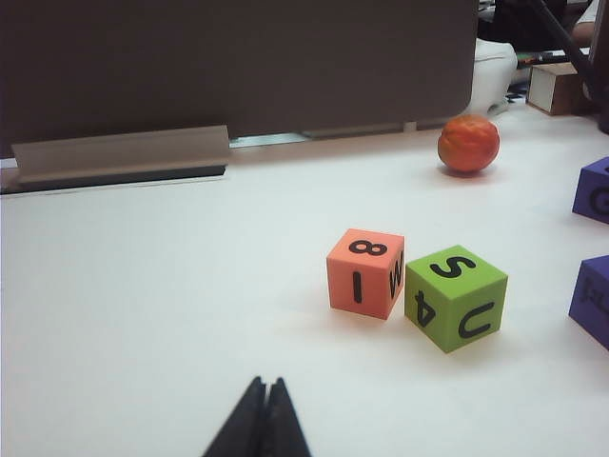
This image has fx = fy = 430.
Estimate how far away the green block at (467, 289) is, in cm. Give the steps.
True span ≈ 8.0 cm
Edge pixels: (407, 316), (505, 273)
Span in pixels = √((505 − 407)² + (316 − 273)²) = 107 px
Depth = focal length × true span / span in pixels = 430 × 8.0 / 107 = 32.1 cm
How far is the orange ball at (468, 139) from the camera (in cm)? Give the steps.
True span ≈ 7.4 cm
Edge pixels: (468, 114), (468, 171)
Span in pixels = 171 − 114 = 57 px
Depth = focal length × true span / span in pixels = 430 × 7.4 / 57 = 55.8 cm
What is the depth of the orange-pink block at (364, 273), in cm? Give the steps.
True span ≈ 6.9 cm
Edge pixels: (359, 312), (371, 231)
Span in pixels = √((371 − 359)² + (312 − 231)²) = 82 px
Depth = focal length × true span / span in pixels = 430 × 6.9 / 82 = 36.2 cm
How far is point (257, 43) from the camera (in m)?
0.685
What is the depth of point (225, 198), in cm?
59.2
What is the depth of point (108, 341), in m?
0.353
